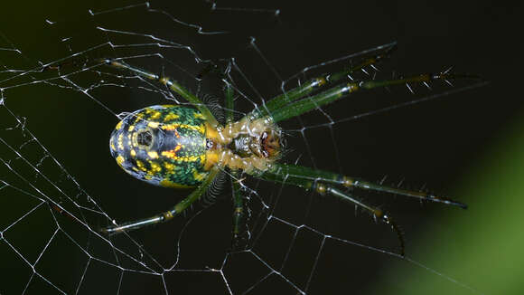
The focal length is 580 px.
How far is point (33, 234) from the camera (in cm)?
2.4
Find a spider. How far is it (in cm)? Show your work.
Position in the image: (243, 142)
Endpoints: (113, 153), (476, 77)
Size in pixels = sqrt((476 - 113)**2 + (153 - 77)**2) = 371 px
Physical size ~ 1.4 cm
Depth = focal length * physical size / size in pixels = 580 * 1.4 / 371 = 2.2 cm
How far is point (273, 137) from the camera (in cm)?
2.3
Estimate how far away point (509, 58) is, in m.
0.027
